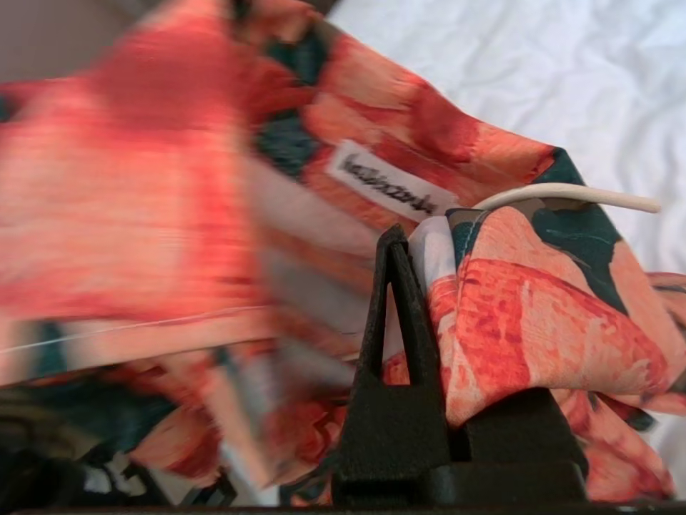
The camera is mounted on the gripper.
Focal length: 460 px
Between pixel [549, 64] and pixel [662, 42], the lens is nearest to pixel [662, 42].
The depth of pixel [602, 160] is 48.5 cm.
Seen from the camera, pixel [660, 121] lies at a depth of 46.6 cm.
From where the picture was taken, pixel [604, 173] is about 47.8 cm away.
